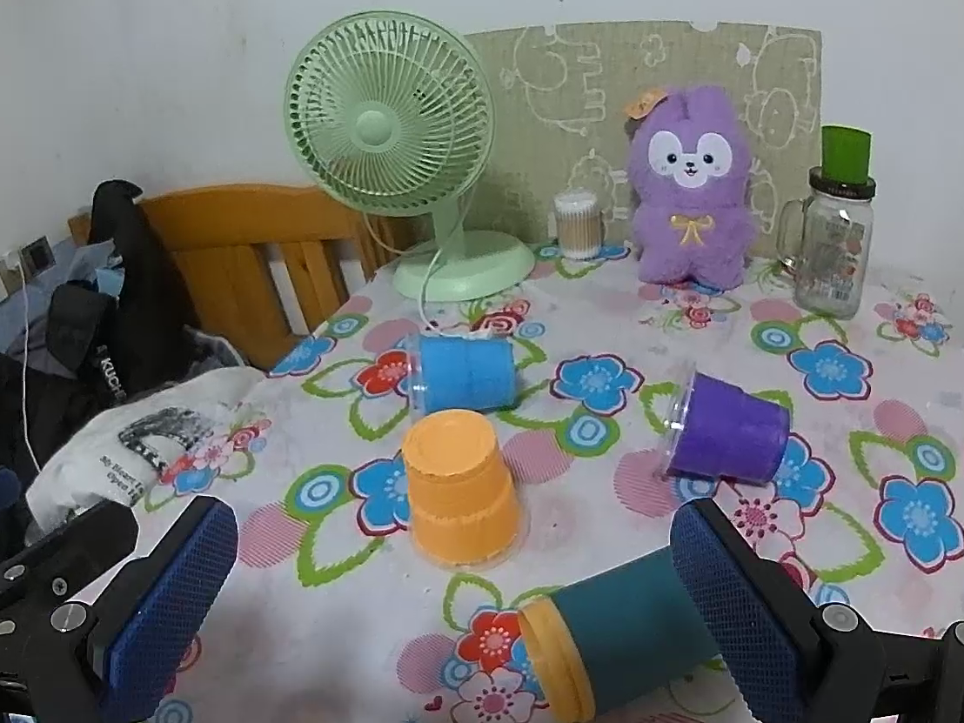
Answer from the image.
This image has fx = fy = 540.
If a lidar swept both from the same distance, which of the orange cup @ 464,507 or the purple plush toy would it hit with more beams?
the purple plush toy
If I poke the right side of the purple plush toy, as seen in the image, does it move closer to the green fan?
yes
If you removed whichever of the green fan or the purple plush toy is further left in the image, which would remain?
the purple plush toy
Which of the purple plush toy or the orange cup @ 464,507 leaves more empty space between itself and the bottom of the image?
the purple plush toy
Which would be easier to squeeze onto a nearly full shelf, the purple plush toy or the purple cup @ 719,432?
the purple cup
The purple cup @ 719,432 would end up on which side, left or right, if the picture were turned through 360°?
right
